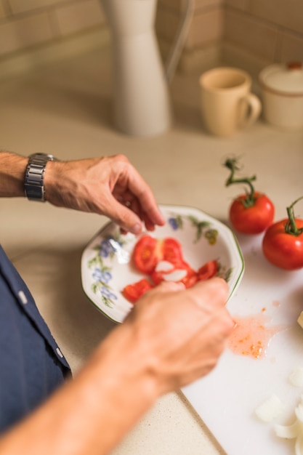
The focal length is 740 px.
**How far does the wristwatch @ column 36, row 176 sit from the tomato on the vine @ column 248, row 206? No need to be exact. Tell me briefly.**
~28 centimeters

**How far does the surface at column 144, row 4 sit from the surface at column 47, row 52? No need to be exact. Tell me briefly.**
~45 centimeters

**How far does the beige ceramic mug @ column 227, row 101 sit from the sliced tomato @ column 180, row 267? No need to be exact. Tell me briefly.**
~33 centimeters

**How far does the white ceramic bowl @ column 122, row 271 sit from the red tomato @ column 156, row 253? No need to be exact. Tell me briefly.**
~5 centimeters

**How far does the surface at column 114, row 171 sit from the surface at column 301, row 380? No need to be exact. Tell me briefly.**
~34 centimeters

